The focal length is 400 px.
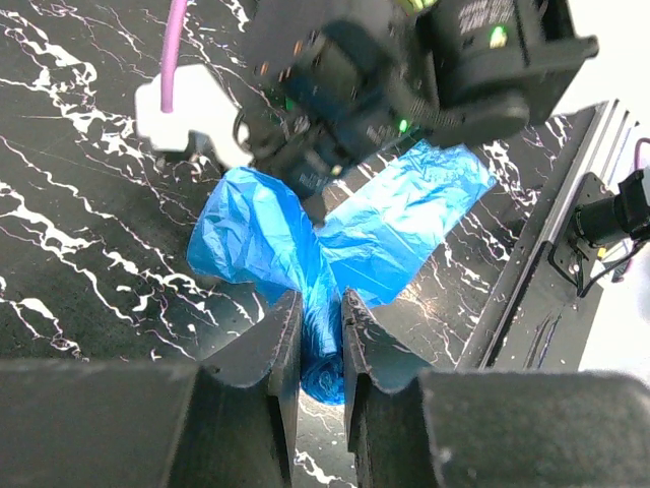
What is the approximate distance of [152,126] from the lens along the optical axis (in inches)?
8.85

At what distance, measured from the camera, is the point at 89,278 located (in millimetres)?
340

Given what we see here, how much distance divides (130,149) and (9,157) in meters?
0.096

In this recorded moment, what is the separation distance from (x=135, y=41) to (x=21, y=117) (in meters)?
0.136

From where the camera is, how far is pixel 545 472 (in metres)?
0.029

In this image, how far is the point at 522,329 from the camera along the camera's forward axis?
507 mm

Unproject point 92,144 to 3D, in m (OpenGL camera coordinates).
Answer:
(-0.219, 0.096, -0.367)

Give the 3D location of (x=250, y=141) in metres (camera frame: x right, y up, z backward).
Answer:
(-0.055, 0.076, -0.284)

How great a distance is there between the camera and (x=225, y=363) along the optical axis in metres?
0.079

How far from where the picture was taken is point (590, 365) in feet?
1.757

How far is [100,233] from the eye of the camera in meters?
0.351

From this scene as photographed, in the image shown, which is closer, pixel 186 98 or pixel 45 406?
pixel 45 406

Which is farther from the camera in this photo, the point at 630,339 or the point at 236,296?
the point at 630,339

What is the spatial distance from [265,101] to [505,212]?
354 millimetres

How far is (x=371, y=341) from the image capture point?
0.094m

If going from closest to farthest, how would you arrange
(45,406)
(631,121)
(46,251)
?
(45,406) < (46,251) < (631,121)

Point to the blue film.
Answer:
(406,224)

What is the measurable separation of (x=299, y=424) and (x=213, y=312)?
13.4 cm
